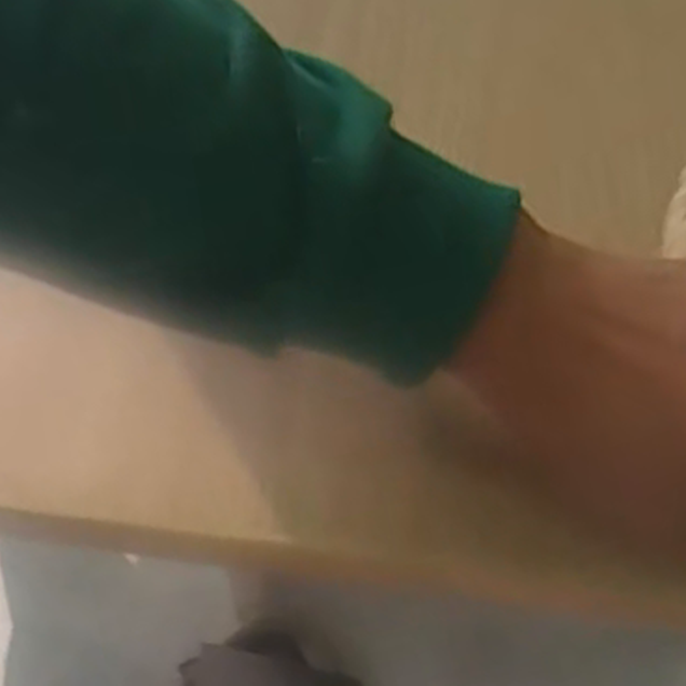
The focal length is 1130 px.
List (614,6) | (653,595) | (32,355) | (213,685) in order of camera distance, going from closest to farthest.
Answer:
(653,595), (32,355), (614,6), (213,685)

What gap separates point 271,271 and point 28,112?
0.240ft

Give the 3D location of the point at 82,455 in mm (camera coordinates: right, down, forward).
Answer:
(-85, 37, 371)

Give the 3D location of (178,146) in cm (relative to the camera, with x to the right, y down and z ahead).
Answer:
(-4.2, -5.0, 29.7)

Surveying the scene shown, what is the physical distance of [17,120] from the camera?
0.295m

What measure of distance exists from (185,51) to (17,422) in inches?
5.81

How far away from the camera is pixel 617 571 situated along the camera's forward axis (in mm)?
332

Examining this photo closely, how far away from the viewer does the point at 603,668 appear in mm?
699

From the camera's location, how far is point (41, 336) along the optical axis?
1.340 ft

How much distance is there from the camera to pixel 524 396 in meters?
0.315

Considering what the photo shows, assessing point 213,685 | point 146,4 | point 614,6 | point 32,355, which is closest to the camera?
point 146,4

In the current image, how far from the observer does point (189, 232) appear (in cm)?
31.0

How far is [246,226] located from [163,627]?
0.467 m

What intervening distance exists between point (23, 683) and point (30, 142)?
0.481 m

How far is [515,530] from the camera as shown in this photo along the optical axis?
346 mm

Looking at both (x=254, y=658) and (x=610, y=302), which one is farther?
(x=254, y=658)

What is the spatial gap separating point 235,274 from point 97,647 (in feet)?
1.508

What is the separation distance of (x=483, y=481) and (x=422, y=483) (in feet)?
0.065

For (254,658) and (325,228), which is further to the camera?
(254,658)

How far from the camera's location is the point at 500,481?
1.178 feet

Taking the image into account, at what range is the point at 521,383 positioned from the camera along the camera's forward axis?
0.314m

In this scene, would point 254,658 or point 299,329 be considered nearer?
point 299,329

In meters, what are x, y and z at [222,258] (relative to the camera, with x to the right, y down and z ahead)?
(-0.033, -0.023, 0.312)
